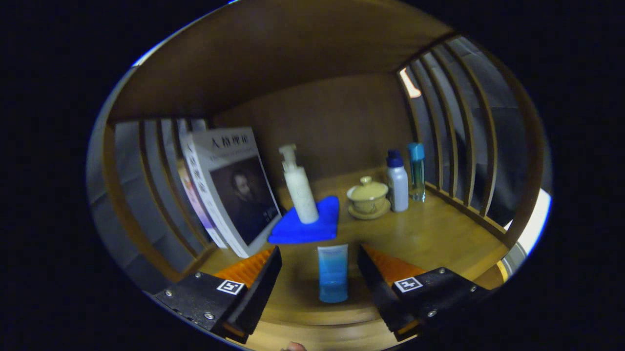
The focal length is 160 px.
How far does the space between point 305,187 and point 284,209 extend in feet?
0.469

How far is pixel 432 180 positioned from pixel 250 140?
17.26 inches

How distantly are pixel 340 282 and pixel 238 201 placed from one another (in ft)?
0.722

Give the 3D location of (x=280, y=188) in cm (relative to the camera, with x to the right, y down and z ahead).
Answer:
(-9.7, 2.1, 41.3)

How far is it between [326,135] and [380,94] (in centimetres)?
18.8

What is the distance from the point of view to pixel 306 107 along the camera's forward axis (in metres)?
0.348

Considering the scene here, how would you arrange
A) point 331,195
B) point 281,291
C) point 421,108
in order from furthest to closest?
point 331,195, point 421,108, point 281,291

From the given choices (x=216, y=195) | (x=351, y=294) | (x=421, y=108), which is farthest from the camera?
(x=421, y=108)

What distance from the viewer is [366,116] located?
1.124 feet

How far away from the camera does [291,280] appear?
7.34 inches

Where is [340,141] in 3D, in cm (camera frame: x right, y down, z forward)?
(5.5, -11.0, 36.9)

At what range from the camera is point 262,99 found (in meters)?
0.344

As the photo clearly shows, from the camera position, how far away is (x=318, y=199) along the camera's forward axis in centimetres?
41.6

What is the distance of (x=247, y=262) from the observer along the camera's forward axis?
0.107m

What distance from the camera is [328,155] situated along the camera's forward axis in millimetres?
381

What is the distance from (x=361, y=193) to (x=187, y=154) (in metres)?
0.313

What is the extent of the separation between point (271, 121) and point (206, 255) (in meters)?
0.399

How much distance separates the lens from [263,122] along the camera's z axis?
0.364 meters

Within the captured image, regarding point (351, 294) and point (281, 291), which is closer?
point (351, 294)

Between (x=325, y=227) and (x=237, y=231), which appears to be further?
(x=325, y=227)

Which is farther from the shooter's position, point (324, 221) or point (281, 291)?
point (324, 221)

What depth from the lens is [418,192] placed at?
30.2cm

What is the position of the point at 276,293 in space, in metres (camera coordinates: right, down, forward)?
(-0.056, 0.177, 0.163)
